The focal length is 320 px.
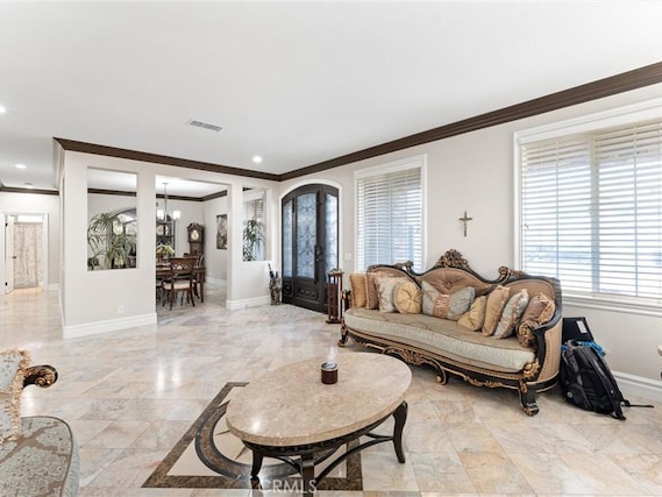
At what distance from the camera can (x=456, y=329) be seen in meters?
3.01

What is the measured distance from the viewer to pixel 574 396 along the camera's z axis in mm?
2522

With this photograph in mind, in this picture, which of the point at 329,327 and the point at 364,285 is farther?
the point at 329,327

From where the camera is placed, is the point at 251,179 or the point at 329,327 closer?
the point at 329,327

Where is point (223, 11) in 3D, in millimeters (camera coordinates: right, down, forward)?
(-659, -1468, 1984)

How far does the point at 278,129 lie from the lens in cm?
414

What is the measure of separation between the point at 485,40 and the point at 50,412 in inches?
171

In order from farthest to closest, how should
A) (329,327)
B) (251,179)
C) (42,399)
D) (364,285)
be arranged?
(251,179) > (329,327) > (364,285) > (42,399)

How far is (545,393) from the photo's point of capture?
2754mm

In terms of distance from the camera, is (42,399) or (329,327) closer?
(42,399)

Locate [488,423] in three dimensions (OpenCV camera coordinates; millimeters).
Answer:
(1175, 1303, 2320)

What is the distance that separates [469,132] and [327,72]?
2.01m

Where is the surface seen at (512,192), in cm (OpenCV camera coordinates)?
(199, -61, 340)

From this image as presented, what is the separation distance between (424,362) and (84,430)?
2803mm

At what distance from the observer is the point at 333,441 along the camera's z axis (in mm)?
1495

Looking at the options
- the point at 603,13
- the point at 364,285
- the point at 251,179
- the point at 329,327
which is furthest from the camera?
the point at 251,179

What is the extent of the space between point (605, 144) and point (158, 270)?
701 cm

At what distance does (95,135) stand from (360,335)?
439cm

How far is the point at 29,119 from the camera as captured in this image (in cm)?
381

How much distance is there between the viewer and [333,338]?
4450mm

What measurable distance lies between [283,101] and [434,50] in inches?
62.1

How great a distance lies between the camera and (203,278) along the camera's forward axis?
719 centimetres

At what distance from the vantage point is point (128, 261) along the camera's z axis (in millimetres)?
5412
